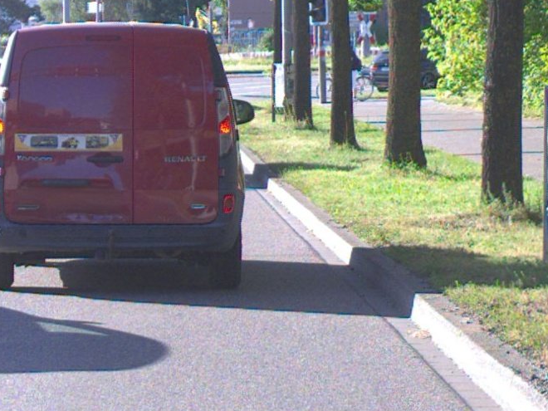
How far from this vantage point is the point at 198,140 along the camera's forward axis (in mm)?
18049

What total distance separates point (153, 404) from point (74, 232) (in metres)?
5.50

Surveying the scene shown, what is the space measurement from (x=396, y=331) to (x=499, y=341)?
2.07m

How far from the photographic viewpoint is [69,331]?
1599 centimetres

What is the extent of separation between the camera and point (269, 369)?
46.3 feet

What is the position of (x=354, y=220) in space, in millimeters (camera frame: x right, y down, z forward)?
(718, 132, 25451)

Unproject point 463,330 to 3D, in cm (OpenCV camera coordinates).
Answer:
(101, 66, 1530)

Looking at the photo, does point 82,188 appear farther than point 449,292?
Yes

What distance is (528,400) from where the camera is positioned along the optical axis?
12.5 metres

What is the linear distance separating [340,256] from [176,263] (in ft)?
12.8

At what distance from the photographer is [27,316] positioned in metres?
17.1

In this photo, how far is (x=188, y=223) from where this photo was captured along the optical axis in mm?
18083

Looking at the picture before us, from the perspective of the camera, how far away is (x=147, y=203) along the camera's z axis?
59.0 feet

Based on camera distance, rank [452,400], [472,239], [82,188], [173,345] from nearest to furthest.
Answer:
[452,400] → [173,345] → [82,188] → [472,239]

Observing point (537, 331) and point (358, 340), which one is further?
point (358, 340)

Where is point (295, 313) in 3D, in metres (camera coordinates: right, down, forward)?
(0.13, 0.65, 17.36)

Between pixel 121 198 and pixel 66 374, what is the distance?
14.1ft

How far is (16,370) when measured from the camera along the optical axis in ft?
46.0

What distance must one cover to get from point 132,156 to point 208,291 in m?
1.50

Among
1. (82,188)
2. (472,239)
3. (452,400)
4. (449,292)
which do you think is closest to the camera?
(452,400)

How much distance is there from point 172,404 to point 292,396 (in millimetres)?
677

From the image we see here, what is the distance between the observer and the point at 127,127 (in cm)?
1801

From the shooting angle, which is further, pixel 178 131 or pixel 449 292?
pixel 178 131
